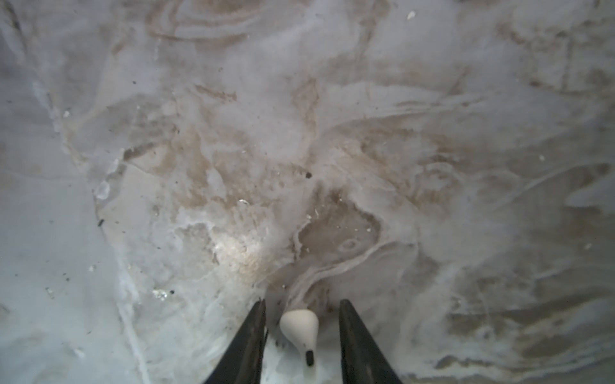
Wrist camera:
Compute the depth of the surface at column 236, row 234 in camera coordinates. 9.8 centimeters
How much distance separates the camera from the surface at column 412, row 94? 8.9 centimeters
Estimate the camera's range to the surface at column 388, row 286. 9.6 centimeters
